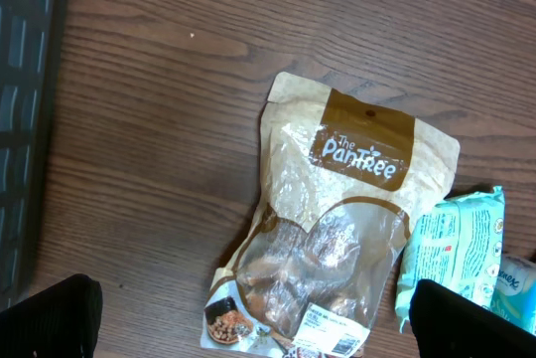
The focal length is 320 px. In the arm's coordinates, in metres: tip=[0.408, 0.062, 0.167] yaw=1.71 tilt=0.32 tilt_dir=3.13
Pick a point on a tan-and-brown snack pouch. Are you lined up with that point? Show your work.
Tan-and-brown snack pouch: at (357, 165)
Where the gripper would land: (240, 192)
Error right in the image ≈ 0.083 m
Error up in the image ≈ 0.026 m
Image right, in the arm's axes = (cos(yaw), sin(yaw)) = (cos(1.71), sin(1.71)) = (-0.139, 0.990)
Image up, in the arm's axes = (-sin(yaw), cos(yaw)) = (-0.990, -0.139)
Move = error right * image right + error up * image up = 0.083 * (-0.139, 0.990) + 0.026 * (-0.990, -0.139) = (-0.037, 0.079) m
Goal = tip + move = (0.408, 0.062) + (-0.037, 0.079) = (0.371, 0.141) m
Length of the move = sqrt((-0.037)^2 + 0.079^2) = 0.087 m
Lined up (within 0.02 m)? 0.087 >= 0.02, so no
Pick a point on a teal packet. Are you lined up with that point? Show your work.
Teal packet: at (453, 252)
Where the gripper would land: (240, 192)
Error right in the image ≈ 0.169 m
Error up in the image ≈ -0.044 m
Image right, in the arm's axes = (cos(yaw), sin(yaw)) = (cos(1.71), sin(1.71)) = (-0.139, 0.990)
Image up, in the arm's axes = (-sin(yaw), cos(yaw)) = (-0.990, -0.139)
Move = error right * image right + error up * image up = 0.169 * (-0.139, 0.990) + (-0.044) * (-0.990, -0.139) = (0.020, 0.173) m
Goal = tip + move = (0.408, 0.062) + (0.020, 0.173) = (0.428, 0.235) m
Length of the move = sqrt(0.020^2 + 0.173^2) = 0.174 m
Lined up (within 0.02 m)? 0.174 >= 0.02, so no
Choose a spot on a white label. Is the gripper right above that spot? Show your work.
White label: at (332, 334)
Where the gripper would land: (240, 192)
Error right in the image ≈ 0.070 m
Error up in the image ≈ -0.105 m
Image right, in the arm's axes = (cos(yaw), sin(yaw)) = (cos(1.71), sin(1.71)) = (-0.139, 0.990)
Image up, in the arm's axes = (-sin(yaw), cos(yaw)) = (-0.990, -0.139)
Move = error right * image right + error up * image up = 0.070 * (-0.139, 0.990) + (-0.105) * (-0.990, -0.139) = (0.094, 0.084) m
Goal = tip + move = (0.408, 0.062) + (0.094, 0.084) = (0.502, 0.146) m
Length of the move = sqrt(0.094^2 + 0.084^2) = 0.126 m
Lined up (within 0.02 m)? 0.126 >= 0.02, so no
